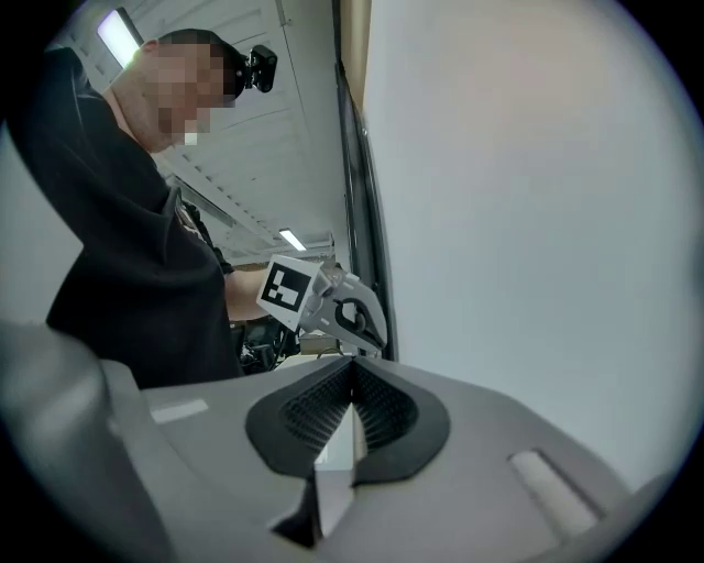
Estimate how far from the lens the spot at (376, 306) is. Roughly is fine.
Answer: About 23 cm
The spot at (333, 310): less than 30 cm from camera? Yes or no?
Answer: Yes
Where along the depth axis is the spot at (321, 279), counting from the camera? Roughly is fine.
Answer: About 20 cm
